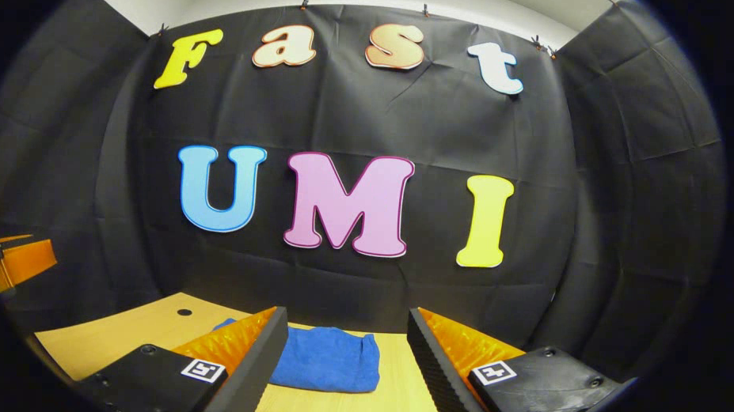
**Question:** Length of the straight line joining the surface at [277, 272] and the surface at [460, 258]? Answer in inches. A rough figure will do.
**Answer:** 22 inches.

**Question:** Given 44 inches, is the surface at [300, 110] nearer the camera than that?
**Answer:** Yes.

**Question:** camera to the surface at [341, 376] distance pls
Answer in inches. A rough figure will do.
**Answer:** 18 inches.

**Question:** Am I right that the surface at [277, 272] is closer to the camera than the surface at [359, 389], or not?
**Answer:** No.

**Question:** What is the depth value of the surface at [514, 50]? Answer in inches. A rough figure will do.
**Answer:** 29 inches.

